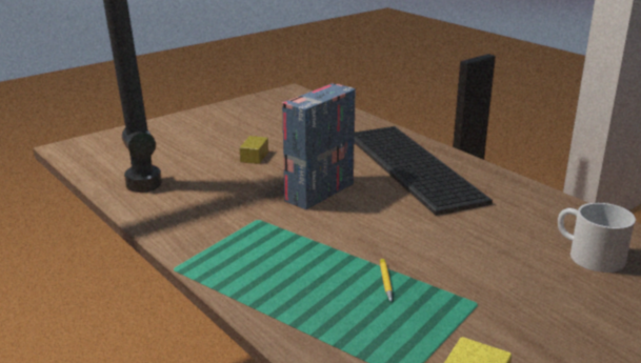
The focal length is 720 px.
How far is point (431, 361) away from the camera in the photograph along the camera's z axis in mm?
1028

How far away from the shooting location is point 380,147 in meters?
1.68

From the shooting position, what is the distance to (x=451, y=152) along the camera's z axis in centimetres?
170.1

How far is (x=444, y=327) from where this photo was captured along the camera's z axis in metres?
1.10

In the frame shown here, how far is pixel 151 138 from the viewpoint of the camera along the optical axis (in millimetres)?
1473

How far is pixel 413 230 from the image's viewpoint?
4.477ft

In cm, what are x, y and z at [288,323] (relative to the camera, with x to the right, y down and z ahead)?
(-4.8, 21.8, 110.4)

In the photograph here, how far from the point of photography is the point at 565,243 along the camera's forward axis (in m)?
1.32

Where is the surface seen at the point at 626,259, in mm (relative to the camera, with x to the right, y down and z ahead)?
(537, 137, 1274)

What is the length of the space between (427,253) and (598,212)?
0.31 metres

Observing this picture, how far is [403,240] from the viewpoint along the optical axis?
1.33 metres

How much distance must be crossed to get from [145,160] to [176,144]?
0.25m

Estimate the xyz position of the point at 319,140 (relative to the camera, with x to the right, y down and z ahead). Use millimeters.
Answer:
(-2, -80, 1408)

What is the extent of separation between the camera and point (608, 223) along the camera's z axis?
1288mm
